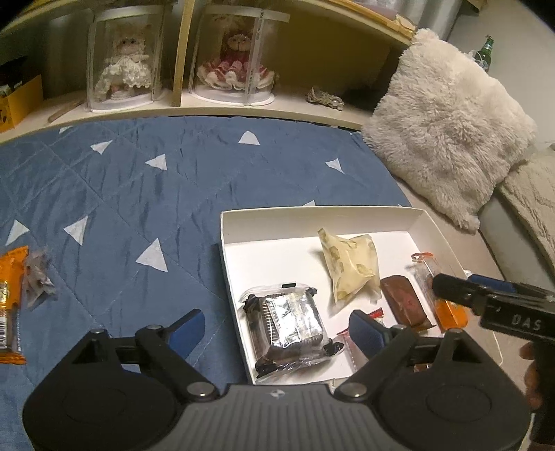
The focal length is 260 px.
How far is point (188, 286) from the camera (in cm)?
25.1
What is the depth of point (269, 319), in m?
0.219
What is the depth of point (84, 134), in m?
0.316
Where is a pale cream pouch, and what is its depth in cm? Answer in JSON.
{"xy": [351, 260], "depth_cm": 28.0}
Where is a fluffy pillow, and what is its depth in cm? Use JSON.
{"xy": [447, 129], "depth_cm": 38.3}
